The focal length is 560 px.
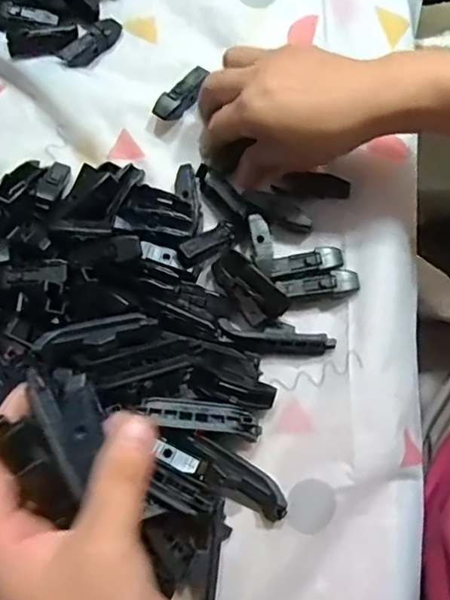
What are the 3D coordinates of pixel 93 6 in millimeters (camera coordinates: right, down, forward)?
(-103, -229, 433)

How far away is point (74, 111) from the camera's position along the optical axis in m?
0.419

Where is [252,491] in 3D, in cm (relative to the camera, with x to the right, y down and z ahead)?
(1.7, 11.4, 33.7)

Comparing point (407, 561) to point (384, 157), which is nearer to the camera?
point (407, 561)

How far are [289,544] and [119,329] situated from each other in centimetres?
16.4

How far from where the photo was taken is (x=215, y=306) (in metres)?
0.367

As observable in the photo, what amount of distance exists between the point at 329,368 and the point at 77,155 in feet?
0.792

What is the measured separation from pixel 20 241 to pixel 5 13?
0.645 ft

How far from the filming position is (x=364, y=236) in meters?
0.368

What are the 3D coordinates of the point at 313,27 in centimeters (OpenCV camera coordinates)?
(6.8, -20.8, 42.0)

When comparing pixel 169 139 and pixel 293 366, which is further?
pixel 169 139

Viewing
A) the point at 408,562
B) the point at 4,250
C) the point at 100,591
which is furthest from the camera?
the point at 4,250

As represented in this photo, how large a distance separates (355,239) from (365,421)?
118mm

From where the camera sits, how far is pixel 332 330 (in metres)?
0.361

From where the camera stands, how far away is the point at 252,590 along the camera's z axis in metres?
0.335

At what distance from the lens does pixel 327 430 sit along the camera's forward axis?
34.5 cm

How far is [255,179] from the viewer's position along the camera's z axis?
1.258ft

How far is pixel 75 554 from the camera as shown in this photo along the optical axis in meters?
0.211

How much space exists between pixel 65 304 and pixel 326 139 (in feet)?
0.619

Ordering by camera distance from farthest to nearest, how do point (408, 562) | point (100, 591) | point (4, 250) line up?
point (4, 250), point (408, 562), point (100, 591)

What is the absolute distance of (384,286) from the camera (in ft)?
1.180

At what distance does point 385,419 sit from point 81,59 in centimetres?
34.1

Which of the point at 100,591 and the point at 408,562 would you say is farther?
the point at 408,562
